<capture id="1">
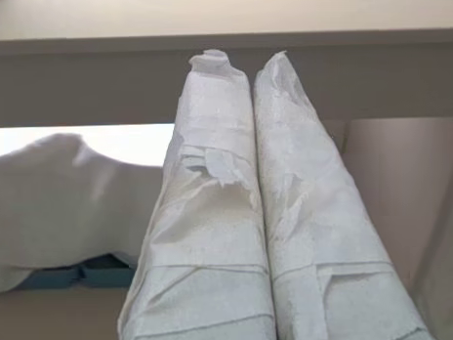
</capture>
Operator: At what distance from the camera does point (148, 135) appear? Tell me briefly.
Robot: Close to 0.774 m.
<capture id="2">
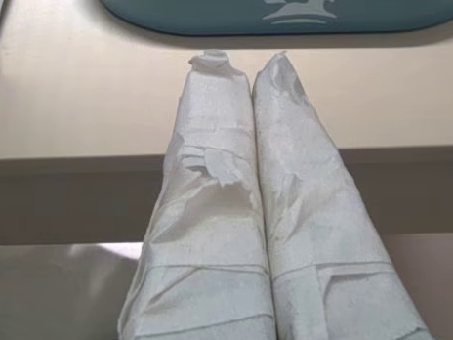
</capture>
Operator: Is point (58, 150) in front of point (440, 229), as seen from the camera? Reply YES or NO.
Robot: YES
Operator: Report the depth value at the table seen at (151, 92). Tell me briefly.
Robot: Around 0.452 m.
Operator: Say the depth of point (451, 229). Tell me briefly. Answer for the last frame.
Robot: I'd say 0.499 m.
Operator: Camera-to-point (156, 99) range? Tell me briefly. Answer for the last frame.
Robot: The depth is 0.446 m.
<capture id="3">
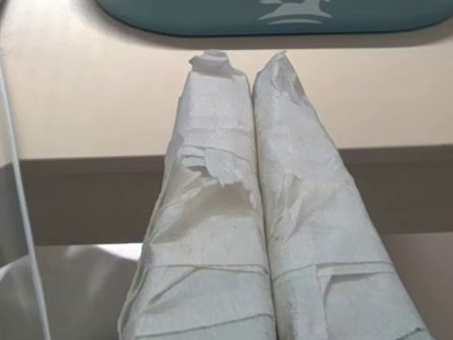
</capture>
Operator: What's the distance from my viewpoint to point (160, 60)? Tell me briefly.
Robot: It's about 0.480 m away.
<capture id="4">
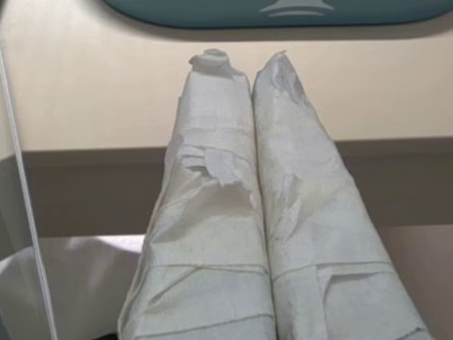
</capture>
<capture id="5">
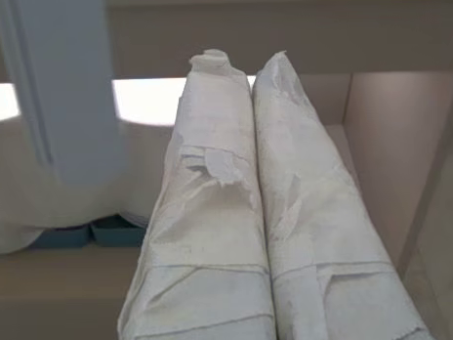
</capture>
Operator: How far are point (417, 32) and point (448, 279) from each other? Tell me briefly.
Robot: I get 0.934 m.
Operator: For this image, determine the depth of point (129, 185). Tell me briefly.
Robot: 0.851 m or so.
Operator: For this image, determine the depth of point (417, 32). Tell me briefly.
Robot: About 0.599 m.
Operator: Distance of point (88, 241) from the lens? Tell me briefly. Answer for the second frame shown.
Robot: 0.481 m or so.
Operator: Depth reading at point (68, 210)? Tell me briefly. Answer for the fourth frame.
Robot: Somewhere near 0.453 m.
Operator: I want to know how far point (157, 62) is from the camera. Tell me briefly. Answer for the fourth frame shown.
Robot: I'd say 0.468 m.
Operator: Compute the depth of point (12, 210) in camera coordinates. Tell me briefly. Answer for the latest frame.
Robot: Point (12, 210) sits about 0.878 m away.
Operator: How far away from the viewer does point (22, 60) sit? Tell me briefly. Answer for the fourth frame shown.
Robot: 0.466 m or so.
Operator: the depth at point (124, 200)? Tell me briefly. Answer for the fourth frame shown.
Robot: 0.448 m, roughly.
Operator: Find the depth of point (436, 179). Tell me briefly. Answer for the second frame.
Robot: 0.447 m or so.
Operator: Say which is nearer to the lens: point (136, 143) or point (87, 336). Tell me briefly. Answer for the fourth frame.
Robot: Going with point (136, 143).
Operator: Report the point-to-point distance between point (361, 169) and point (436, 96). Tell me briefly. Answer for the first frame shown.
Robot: I'd say 0.410 m.
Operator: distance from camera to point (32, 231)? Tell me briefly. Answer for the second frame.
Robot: Maybe 0.465 m.
